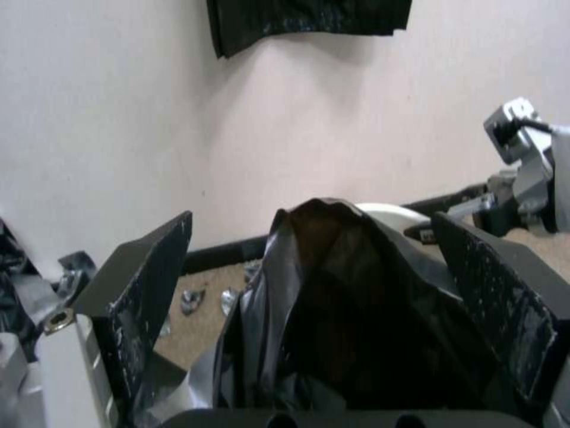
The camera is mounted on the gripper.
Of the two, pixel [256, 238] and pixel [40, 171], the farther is pixel [256, 238].
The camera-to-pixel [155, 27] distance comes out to forty-two centimetres.
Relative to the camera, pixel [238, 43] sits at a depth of forty-one centimetres.
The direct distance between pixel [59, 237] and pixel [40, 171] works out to twelve centimetres.
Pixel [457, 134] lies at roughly sixty-three centimetres from the camera.
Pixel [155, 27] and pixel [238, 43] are thirteen centimetres apart.
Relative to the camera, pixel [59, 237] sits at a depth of fifty-seven centimetres.
